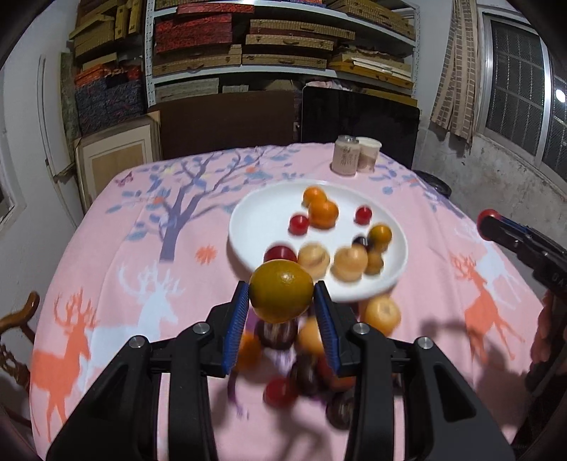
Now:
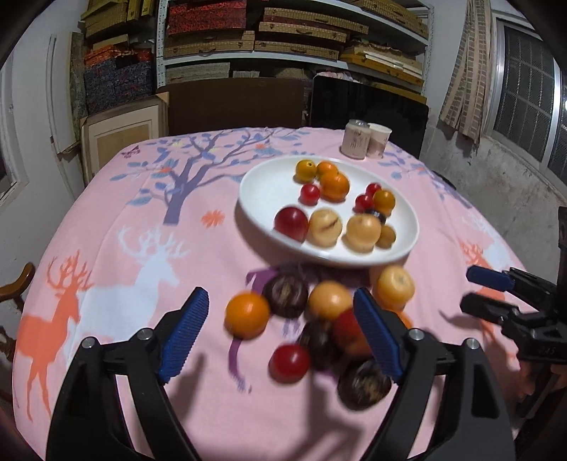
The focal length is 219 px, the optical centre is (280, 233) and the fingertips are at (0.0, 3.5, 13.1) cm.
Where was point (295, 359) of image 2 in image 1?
[285, 390]
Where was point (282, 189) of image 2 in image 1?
[272, 220]
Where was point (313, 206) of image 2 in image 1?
[302, 237]
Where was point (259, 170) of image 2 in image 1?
[249, 201]
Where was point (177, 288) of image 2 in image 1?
[176, 326]
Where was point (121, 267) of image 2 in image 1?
[123, 305]
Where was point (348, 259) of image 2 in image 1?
[336, 293]
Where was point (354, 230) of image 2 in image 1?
[342, 261]
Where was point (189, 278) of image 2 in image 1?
[187, 316]
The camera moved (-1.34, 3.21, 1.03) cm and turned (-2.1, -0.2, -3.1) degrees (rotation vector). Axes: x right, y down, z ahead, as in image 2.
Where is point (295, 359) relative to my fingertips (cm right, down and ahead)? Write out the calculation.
Match in image 1: (285, 390)
Lens distortion: too large to triangulate
Depth by eye ≈ 13.8 cm
Right of the camera ≈ 1.0 cm
Down from the camera ≈ 9.1 cm
Offset = (right, down, depth) - fingertips = (1.0, 9.1, 13.8) - (0.0, 3.5, 13.1) = (1.0, 5.6, 0.7) cm
Between the fingers? no
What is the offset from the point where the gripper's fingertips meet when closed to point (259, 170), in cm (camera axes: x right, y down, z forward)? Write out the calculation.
Match in image 1: (249, 201)
Lens distortion: too large to triangulate
Depth by eye ≈ 32.8 cm
Right of the camera ≈ -3.2 cm
Down from the camera ≈ -9.9 cm
Offset = (right, down, depth) - fingertips = (-3.2, -9.9, 32.8) - (0.0, 3.5, 13.1) = (-3.2, -13.4, 19.7) cm
Between the fingers? no
